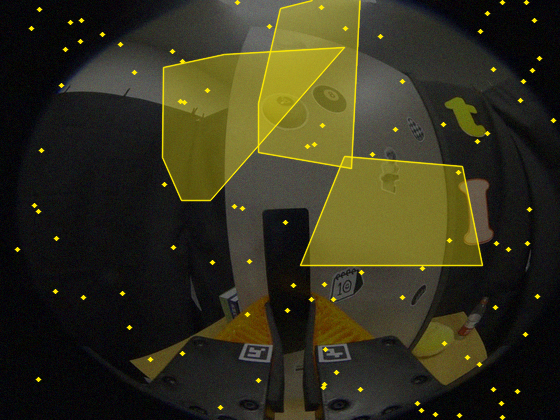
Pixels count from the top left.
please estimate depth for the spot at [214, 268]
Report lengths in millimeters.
893 mm.
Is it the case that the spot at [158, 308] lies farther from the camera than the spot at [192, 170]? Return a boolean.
False
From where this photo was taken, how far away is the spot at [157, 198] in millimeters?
851 mm.
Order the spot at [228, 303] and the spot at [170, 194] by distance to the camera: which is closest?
The spot at [228, 303].
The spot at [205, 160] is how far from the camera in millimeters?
972 mm.
